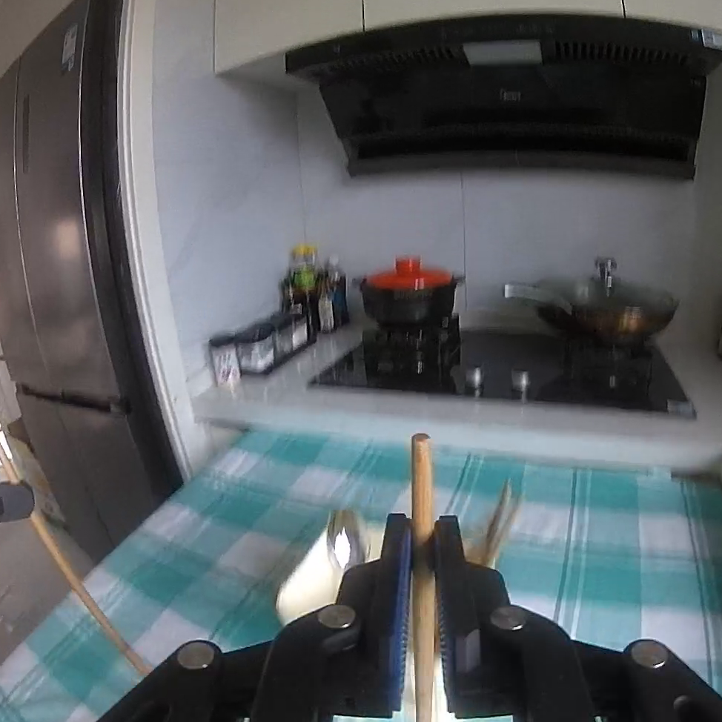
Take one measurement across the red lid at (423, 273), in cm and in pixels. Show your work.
Real span ≈ 15.8 cm
Edges: (378, 273), (451, 273)
Apparent span = 451 − 378 = 73 px
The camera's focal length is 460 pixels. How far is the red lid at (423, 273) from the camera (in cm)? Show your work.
Distance = focal length × real span ÷ apparent span = 460 × 15.8 ÷ 73 = 99.6 cm
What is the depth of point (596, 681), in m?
0.063
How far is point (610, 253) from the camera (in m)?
1.056
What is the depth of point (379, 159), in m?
1.039
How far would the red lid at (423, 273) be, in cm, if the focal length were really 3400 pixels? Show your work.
Distance = focal length × real span ÷ apparent span = 3400 × 15.8 ÷ 73 = 735.9 cm
